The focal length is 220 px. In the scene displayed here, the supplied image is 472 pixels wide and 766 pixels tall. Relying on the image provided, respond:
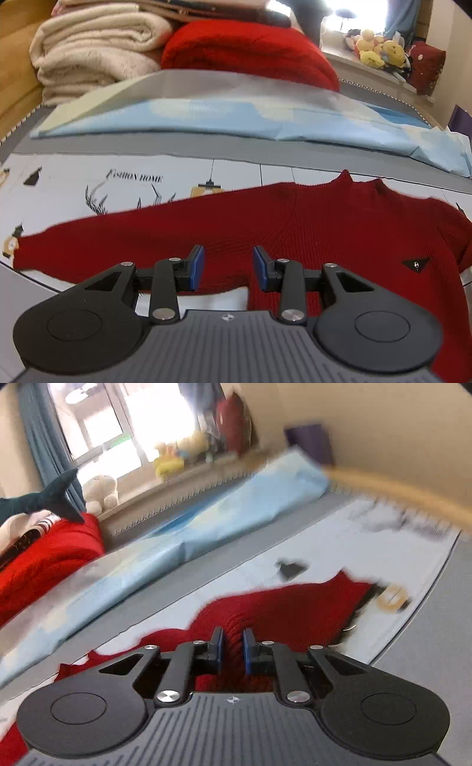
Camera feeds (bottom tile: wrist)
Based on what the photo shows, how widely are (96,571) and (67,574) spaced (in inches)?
4.06

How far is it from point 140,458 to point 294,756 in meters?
2.106

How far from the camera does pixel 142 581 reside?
51.0 cm

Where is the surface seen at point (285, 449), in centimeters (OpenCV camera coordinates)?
(29.6, -76.9, 110.1)

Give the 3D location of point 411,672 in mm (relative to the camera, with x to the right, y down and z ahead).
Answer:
(208, 107, 180)

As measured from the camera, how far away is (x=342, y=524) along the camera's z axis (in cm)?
46.4

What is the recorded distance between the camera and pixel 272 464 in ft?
2.187

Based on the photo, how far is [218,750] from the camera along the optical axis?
0.125 feet

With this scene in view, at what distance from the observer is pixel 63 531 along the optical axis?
0.595 meters

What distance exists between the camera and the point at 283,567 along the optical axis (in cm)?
41.1

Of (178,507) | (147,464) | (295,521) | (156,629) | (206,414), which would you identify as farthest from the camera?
(147,464)

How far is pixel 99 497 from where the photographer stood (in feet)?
3.143

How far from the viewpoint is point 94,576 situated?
584 millimetres

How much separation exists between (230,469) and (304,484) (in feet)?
2.053

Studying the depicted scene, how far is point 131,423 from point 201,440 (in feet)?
3.255

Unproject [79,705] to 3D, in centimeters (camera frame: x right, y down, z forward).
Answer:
(-4.4, 3.6, 4.4)

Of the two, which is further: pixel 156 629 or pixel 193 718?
pixel 156 629

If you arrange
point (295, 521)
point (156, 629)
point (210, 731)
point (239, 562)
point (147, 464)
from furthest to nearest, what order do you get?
point (147, 464) > point (295, 521) > point (239, 562) > point (156, 629) > point (210, 731)

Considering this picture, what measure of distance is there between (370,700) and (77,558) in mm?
746

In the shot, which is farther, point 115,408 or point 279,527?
point 115,408

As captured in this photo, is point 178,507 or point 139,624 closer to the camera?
point 139,624

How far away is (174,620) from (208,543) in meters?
0.229

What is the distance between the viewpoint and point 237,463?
1105 millimetres
